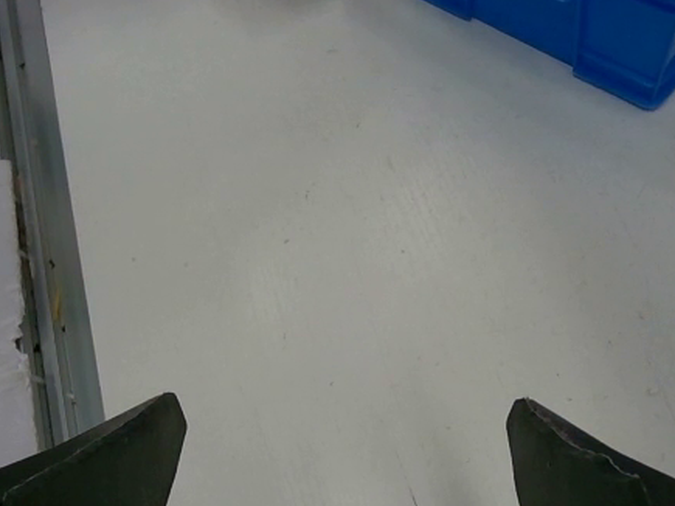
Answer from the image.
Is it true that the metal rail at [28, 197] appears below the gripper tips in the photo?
No.
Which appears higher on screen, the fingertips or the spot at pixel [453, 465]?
The fingertips.
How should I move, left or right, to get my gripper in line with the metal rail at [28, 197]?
Left.
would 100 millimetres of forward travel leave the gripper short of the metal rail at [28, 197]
Yes.
